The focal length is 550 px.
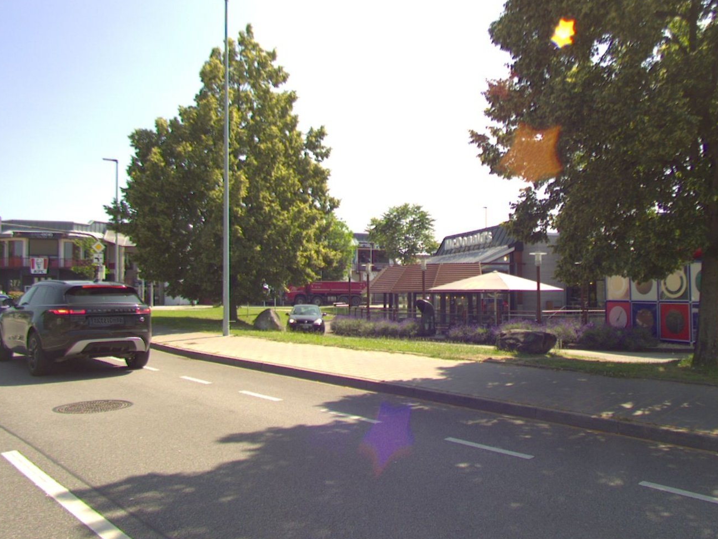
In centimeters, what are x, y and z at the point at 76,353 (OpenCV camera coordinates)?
(-460, 134, 938)

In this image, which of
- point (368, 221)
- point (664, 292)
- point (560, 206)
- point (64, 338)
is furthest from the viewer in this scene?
point (368, 221)

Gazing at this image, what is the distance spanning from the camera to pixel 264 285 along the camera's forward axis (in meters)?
25.3

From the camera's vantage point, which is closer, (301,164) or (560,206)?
(560,206)

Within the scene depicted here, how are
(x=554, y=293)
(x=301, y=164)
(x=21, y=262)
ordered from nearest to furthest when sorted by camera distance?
(x=301, y=164), (x=554, y=293), (x=21, y=262)

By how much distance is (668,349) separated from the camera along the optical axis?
1611 cm

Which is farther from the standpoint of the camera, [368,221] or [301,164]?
[368,221]

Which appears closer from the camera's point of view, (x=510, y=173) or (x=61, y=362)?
(x=61, y=362)

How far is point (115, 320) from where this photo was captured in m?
9.70

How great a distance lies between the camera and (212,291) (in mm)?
21499

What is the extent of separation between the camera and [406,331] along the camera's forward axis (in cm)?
2185

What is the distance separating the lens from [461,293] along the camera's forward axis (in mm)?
26028

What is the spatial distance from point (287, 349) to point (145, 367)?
12.7 ft

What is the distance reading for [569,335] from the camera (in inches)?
687

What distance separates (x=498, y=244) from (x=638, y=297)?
39.2 feet

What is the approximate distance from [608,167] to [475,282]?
13.2m

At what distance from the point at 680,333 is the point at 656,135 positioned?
43.6 ft

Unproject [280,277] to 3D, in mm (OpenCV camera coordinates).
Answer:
(-3210, 330, 23052)

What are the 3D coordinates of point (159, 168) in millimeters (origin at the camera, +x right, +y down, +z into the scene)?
(-7131, -3509, 20401)

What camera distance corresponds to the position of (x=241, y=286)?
22.4 metres

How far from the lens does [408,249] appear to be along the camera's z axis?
4514 cm

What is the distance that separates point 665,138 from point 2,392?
10.1 metres

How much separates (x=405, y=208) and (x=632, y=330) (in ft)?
97.3
